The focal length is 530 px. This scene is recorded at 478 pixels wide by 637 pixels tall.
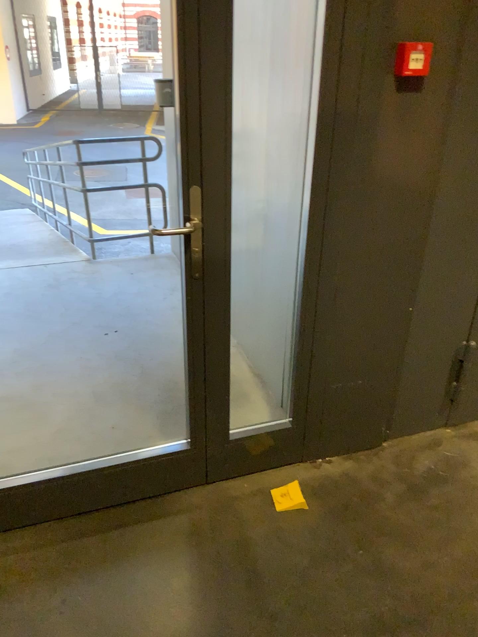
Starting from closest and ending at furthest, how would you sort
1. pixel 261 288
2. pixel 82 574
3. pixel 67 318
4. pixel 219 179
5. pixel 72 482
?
pixel 219 179 < pixel 82 574 < pixel 72 482 < pixel 261 288 < pixel 67 318

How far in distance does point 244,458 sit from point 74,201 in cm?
224

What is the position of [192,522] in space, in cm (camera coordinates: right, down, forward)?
(-16, 75, 188)

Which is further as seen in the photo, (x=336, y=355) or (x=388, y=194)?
(x=336, y=355)

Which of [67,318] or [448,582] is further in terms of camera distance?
[67,318]

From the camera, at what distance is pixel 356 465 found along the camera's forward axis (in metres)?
2.16

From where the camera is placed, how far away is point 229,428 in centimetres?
203

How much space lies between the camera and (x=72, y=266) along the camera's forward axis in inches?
152

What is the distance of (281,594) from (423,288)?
118 cm

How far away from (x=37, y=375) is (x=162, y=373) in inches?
24.8

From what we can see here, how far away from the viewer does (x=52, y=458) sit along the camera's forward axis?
2162 mm

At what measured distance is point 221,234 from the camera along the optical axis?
162 cm

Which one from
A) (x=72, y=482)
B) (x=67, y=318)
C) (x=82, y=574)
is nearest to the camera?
(x=82, y=574)

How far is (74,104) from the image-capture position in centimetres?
335

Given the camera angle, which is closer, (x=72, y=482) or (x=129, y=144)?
(x=72, y=482)

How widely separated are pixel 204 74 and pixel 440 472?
173 centimetres

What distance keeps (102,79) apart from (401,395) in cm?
268

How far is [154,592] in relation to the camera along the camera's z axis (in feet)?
5.38

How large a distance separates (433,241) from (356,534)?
108 cm

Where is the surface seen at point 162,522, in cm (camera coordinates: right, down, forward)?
(-27, 75, 187)

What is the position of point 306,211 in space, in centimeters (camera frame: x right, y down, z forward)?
(22, -32, 168)

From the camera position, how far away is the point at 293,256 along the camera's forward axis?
2039mm

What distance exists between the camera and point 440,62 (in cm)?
161
